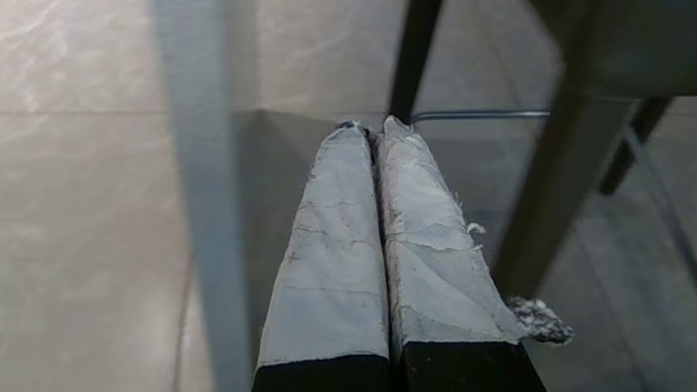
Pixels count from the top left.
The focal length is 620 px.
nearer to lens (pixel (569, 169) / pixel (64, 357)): pixel (569, 169)
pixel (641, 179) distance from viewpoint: 44.4 in
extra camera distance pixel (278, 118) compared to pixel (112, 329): 13.1 in
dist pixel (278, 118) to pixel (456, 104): 13.8 in
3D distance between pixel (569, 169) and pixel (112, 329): 25.8 in
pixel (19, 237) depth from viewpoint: 36.2 in
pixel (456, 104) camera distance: 48.5 in
